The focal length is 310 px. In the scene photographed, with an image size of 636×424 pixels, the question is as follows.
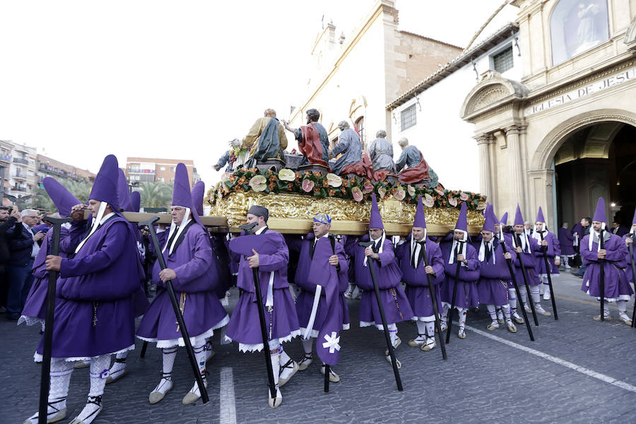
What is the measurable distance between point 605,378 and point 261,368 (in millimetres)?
4042

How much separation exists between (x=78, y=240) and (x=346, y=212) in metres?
3.38

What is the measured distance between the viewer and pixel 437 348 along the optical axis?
4656 millimetres

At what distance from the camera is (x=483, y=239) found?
567cm

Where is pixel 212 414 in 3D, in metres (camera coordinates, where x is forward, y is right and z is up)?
(2.88, -0.98, -1.87)

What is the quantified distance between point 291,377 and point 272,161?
113 inches

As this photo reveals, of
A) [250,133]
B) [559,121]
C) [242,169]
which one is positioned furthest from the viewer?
[559,121]

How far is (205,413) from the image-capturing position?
114 inches

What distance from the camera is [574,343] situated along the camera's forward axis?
15.5 feet

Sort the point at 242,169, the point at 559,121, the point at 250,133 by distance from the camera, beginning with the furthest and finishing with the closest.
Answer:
1. the point at 559,121
2. the point at 250,133
3. the point at 242,169

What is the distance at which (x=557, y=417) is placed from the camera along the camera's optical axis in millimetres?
2863

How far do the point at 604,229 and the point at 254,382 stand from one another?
22.6 feet

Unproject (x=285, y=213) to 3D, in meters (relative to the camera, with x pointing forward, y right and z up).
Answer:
(4.21, -0.43, -0.01)

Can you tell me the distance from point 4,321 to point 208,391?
5.32 meters

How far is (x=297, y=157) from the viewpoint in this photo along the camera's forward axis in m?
5.32

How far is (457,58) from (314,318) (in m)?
13.6

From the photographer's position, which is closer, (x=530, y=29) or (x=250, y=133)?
(x=250, y=133)

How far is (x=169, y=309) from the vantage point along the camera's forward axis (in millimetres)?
3193

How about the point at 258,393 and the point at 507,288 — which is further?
the point at 507,288

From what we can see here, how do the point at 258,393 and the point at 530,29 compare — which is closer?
the point at 258,393

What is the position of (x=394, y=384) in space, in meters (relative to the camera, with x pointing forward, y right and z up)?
(3.53, 0.87, -1.95)

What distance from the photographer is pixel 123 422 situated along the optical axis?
8.98ft

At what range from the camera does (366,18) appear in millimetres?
19000
